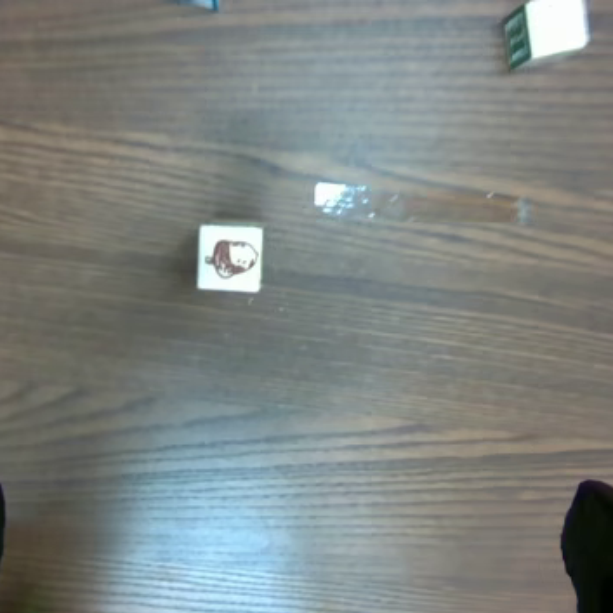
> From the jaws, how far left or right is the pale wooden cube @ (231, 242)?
Should be 1.4 cm to the left.
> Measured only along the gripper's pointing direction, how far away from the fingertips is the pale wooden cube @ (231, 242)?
It's 18.1 cm.
